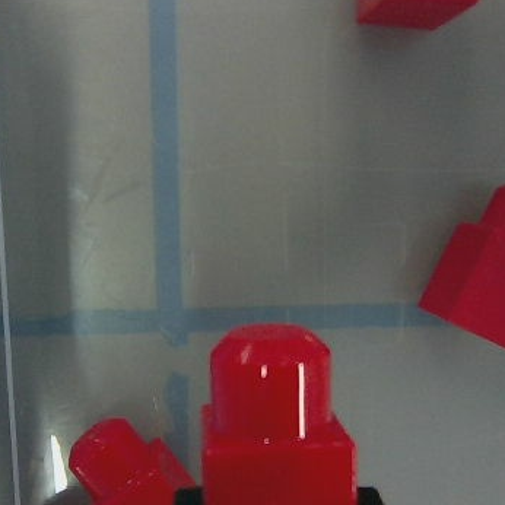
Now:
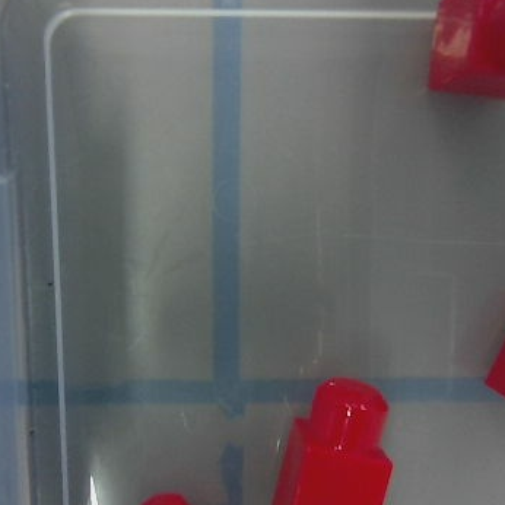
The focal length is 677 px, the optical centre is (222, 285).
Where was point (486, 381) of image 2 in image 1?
[420, 304]
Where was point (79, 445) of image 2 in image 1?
[26, 376]
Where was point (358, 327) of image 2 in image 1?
[296, 255]
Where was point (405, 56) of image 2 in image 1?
out of view
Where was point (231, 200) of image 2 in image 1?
[169, 131]
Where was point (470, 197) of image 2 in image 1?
[400, 127]
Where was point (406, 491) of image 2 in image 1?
[347, 416]
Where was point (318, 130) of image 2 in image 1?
[252, 62]
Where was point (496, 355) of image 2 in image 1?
[430, 281]
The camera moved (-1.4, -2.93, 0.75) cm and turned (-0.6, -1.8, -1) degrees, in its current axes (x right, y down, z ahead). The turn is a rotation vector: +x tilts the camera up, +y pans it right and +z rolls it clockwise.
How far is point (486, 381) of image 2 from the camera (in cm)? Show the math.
Match in image 1: (420, 304)
Lens distortion: small
Without the rotation = (420, 304) rotated by (0.6, 1.8, 1) degrees = (443, 301)
Parallax in y = 301 - 381 = -80 px
Pixels from centre = 301 - 285 = 16 px
Depth = (focal length * move down - pixels from centre * move ahead) / parallax = (677 * (-2.93) - 16 * 0.75) / (-80) = (-1983.61 - 12) / (-80) = -1995.61 / (-80) = 24.9 cm
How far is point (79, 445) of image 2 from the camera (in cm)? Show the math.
Match in image 1: (26, 376)
Lens distortion: small
Without the rotation = (26, 376) rotated by (0.6, 1.8, 1) degrees = (48, 365)
Parallax in y = 365 - 445 = -80 px
Pixels from centre = 365 - 285 = 80 px
Depth = (focal length * move down - pixels from centre * move ahead) / parallax = (677 * (-2.93) - 80 * 0.75) / (-80) = (-1983.61 - 60) / (-80) = -2043.61 / (-80) = 25.5 cm
